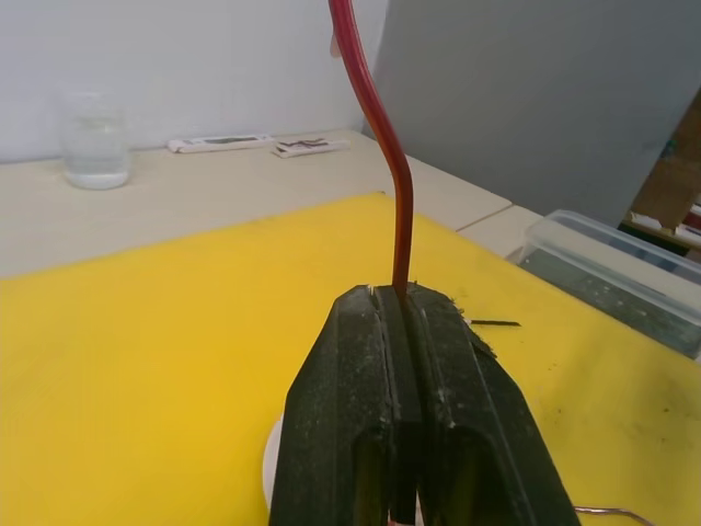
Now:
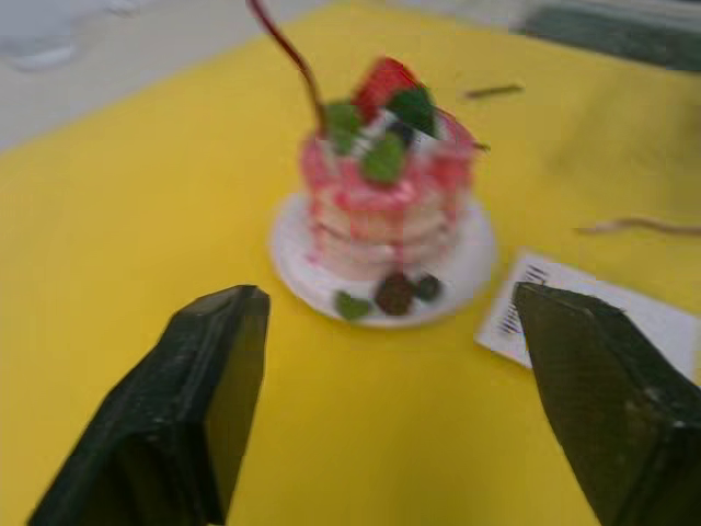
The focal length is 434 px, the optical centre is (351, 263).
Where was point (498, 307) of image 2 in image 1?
out of view
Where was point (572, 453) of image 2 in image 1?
on the gripper
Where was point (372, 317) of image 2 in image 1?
out of view
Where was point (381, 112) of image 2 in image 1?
hidden
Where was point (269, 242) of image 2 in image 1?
[260, 452]
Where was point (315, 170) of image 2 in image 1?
hidden
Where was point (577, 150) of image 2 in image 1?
[567, 408]
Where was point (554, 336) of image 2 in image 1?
on the gripper
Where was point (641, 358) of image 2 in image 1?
on the gripper
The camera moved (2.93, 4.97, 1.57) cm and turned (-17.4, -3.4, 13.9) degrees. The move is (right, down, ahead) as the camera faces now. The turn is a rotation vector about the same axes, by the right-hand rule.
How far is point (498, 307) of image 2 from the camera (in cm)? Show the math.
Same point in image 1: out of view, so can't triangulate
Depth by eye ≈ 21.6 cm
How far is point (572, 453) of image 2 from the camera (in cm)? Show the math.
Same point in image 1: it moves with the camera, so can't triangulate
Depth by eye ≈ 7.6 cm
